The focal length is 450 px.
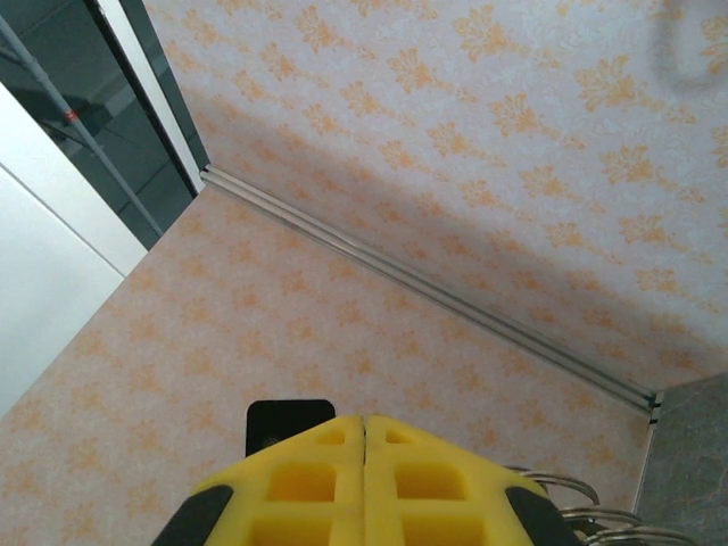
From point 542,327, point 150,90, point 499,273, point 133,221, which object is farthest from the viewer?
point 133,221

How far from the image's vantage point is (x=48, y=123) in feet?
7.033

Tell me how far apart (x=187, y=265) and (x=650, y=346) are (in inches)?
31.87

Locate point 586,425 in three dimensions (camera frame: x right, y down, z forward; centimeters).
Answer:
(37.8, 27.2, 76.7)

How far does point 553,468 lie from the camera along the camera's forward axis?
736 mm

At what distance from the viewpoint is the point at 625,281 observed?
583 millimetres

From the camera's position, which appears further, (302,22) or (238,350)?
(238,350)

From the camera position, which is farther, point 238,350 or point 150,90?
point 150,90

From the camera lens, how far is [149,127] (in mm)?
2859

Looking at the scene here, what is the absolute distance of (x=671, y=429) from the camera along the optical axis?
25.52 inches

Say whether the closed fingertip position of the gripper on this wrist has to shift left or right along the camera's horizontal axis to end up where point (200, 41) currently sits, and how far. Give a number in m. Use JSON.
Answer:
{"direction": "left", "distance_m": 0.237}

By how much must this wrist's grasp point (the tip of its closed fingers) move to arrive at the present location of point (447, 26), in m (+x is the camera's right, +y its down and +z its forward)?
(0.075, -0.267, 0.329)

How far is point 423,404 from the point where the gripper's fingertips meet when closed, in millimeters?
712

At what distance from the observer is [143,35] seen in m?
2.213

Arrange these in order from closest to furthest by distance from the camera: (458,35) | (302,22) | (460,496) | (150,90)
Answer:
(460,496) < (458,35) < (302,22) < (150,90)

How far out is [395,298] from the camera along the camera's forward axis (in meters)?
0.849

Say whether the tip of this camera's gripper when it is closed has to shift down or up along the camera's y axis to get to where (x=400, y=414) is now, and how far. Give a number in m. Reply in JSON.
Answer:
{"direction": "down", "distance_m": 0.215}

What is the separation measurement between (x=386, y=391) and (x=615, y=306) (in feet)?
1.274

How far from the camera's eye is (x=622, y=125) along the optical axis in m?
0.412

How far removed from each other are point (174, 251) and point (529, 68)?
71.5 cm

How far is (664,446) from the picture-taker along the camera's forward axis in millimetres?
643

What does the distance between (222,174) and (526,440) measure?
2.515ft

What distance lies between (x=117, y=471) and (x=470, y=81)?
29.96 inches

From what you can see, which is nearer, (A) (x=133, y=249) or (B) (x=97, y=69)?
(B) (x=97, y=69)

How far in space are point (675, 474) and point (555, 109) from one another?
0.514 m

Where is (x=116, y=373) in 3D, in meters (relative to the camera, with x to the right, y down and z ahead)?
(-0.436, 0.181, 0.764)

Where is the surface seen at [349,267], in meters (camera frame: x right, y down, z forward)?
(-0.037, -0.003, 0.872)
